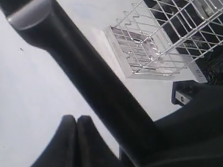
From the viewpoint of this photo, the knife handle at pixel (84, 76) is 10.5 cm away.
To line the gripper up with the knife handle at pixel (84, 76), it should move 0.3 cm right and 3.0 cm up.
